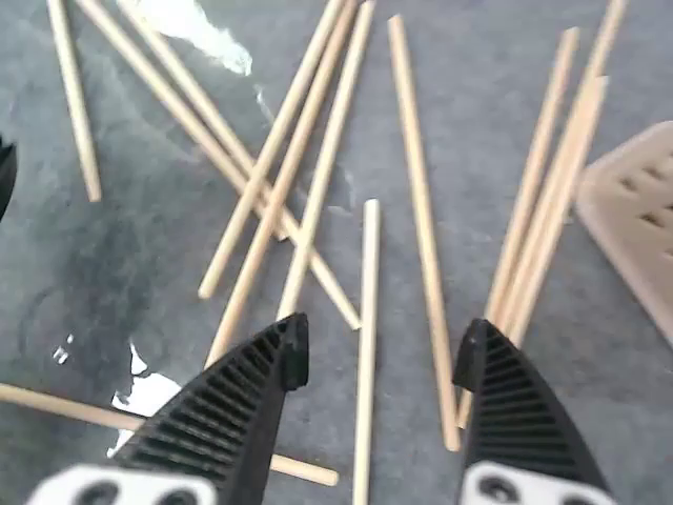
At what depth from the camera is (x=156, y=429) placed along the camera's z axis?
8.8cm

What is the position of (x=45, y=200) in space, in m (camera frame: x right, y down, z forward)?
(-0.136, -0.024, 0.216)

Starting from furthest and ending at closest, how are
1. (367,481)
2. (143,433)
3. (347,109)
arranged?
1. (347,109)
2. (367,481)
3. (143,433)

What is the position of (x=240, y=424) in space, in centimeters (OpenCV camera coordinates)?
(-2.0, 3.3, 9.1)

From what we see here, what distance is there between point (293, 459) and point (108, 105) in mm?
182

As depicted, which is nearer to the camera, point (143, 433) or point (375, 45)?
point (143, 433)

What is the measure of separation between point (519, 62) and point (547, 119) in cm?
3.3

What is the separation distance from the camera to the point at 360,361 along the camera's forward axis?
204 mm

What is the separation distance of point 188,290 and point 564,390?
0.170 m

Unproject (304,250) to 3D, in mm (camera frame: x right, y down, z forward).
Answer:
(-19, -1, 211)

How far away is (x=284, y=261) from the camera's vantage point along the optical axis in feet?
0.699

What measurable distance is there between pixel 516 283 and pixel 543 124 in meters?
0.076

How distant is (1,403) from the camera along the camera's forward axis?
0.201 meters

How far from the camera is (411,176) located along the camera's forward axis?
0.723ft

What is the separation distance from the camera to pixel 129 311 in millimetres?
208

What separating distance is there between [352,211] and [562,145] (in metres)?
0.102

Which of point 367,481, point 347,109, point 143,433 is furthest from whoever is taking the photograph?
point 347,109

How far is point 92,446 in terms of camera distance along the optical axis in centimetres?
19.8

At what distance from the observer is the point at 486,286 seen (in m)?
0.213

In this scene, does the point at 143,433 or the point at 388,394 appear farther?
the point at 388,394

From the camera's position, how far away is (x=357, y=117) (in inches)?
8.89

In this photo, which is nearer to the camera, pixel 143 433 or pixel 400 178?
pixel 143 433

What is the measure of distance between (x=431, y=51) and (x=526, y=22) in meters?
0.050
